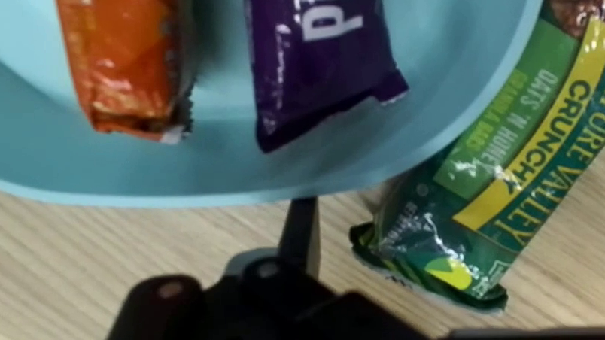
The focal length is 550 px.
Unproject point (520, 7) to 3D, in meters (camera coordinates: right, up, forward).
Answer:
(0.052, 0.039, 0.124)

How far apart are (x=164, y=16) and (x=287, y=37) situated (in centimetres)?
2.7

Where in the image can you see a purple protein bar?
(326, 19)

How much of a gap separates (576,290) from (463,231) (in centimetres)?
6.4

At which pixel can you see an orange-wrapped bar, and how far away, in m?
[117, 5], 0.122 m

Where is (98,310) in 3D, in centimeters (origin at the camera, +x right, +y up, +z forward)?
(-7.5, -5.2, 21.7)

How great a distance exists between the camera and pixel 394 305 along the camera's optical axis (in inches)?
7.80

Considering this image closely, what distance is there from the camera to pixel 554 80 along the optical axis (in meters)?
0.134

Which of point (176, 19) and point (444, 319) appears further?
point (444, 319)

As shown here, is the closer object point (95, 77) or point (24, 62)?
point (95, 77)

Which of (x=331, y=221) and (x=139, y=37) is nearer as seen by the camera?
(x=139, y=37)

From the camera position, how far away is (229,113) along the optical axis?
17.5 cm

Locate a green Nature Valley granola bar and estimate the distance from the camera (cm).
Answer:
(547, 132), 13.9 cm

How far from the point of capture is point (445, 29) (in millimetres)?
153

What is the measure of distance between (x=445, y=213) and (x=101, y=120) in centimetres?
9.2

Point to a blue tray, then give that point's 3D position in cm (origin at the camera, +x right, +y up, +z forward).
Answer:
(238, 194), at (-1.7, -0.7, 15.2)

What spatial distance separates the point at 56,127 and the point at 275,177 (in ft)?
0.238

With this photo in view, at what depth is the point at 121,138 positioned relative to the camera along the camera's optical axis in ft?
0.586

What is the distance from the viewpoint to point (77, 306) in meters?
0.217

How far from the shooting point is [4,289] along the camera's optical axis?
218 mm

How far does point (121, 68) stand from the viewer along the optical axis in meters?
0.127
